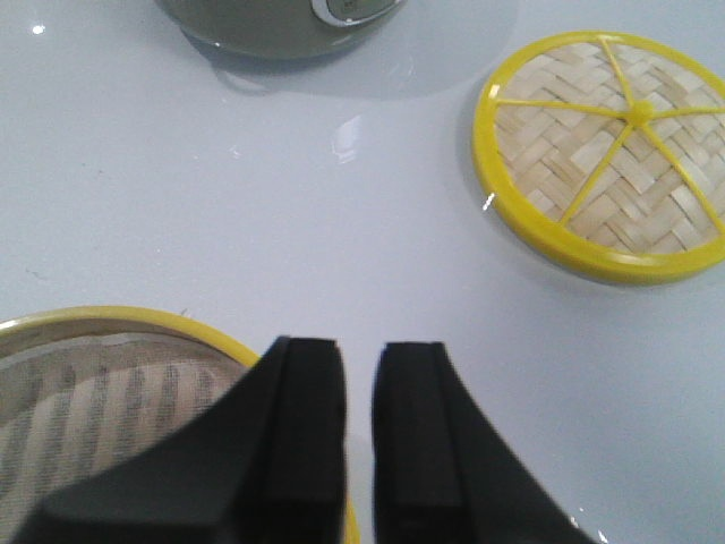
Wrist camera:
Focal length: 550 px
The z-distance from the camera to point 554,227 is 15.1 in.
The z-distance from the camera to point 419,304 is 15.0 in.
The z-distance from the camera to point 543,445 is 13.4 in.
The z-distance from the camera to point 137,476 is 2.7 in.
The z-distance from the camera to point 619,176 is 15.2 in.
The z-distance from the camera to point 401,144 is 17.3 in.
